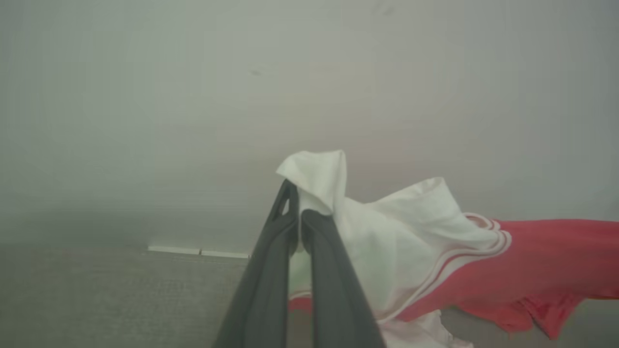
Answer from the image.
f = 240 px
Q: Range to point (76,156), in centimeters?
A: 33.8cm
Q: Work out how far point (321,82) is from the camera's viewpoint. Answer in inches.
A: 10.9in
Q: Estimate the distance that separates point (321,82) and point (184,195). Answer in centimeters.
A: 27.5cm
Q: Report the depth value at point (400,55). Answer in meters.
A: 0.273m
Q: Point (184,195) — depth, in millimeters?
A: 377mm
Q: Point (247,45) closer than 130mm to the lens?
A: no
